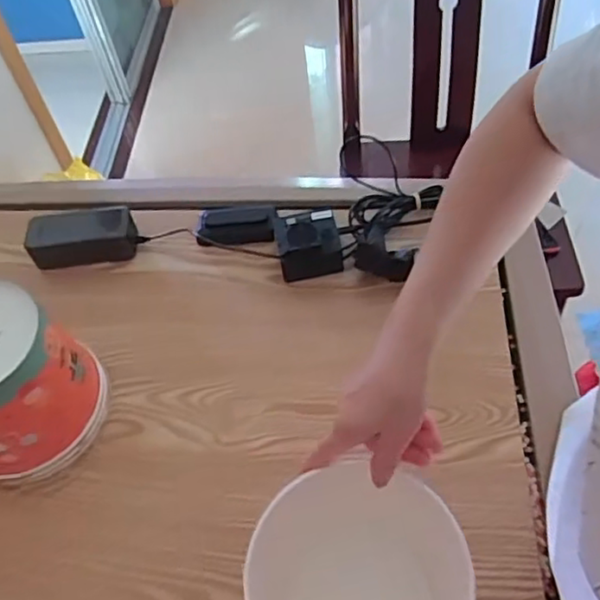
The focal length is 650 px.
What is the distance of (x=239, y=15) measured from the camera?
98.01 inches

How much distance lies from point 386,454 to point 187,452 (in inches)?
10.97

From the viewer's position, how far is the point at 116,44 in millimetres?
2291

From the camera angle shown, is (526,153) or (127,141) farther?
(127,141)

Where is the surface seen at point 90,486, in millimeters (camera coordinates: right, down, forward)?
(-211, 185, 674)

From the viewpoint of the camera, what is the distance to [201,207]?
0.886 m

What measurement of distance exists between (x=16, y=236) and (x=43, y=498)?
37.6 centimetres

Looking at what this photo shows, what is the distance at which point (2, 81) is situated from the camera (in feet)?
5.192

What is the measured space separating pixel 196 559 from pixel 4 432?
0.215m

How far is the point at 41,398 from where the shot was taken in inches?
24.55

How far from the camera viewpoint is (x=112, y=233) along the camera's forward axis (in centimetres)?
82.0

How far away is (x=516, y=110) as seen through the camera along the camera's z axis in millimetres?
473

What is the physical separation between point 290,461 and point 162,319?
0.241m

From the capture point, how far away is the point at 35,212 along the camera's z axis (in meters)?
0.902

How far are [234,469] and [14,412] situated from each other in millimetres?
219

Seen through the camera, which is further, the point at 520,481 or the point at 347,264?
the point at 347,264

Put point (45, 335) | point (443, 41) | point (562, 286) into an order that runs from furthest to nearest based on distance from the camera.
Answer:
1. point (443, 41)
2. point (562, 286)
3. point (45, 335)

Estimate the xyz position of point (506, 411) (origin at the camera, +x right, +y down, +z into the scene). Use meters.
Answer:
(0.217, 0.115, 0.690)

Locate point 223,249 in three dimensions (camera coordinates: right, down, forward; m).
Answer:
(-0.098, -0.067, 0.830)

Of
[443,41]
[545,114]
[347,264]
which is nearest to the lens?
[545,114]

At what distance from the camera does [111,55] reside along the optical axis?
2.266 m

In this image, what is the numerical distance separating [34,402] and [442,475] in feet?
1.310

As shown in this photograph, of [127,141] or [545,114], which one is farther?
[127,141]
